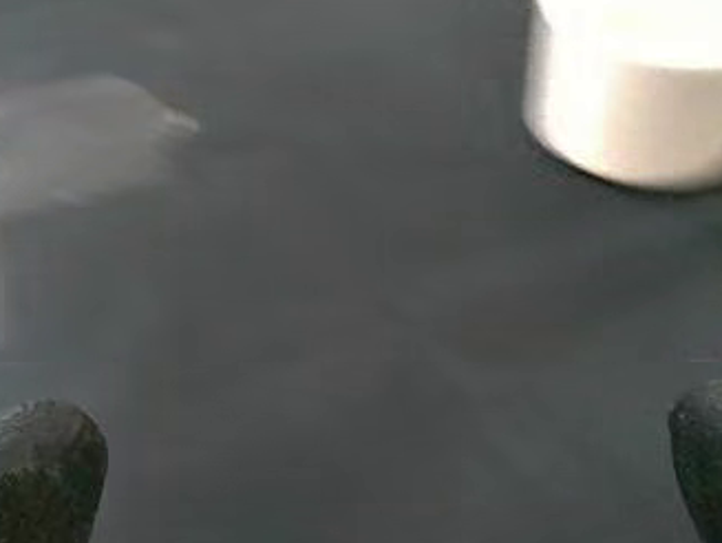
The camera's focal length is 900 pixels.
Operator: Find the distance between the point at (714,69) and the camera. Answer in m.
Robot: approximately 0.239 m
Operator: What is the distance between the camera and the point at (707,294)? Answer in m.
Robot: approximately 0.224 m
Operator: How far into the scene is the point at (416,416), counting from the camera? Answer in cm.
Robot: approximately 19.5 cm
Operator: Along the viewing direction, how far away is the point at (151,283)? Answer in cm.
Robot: approximately 22.3 cm
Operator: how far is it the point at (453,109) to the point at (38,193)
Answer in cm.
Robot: approximately 12.4 cm
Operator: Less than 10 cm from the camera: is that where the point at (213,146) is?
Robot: no
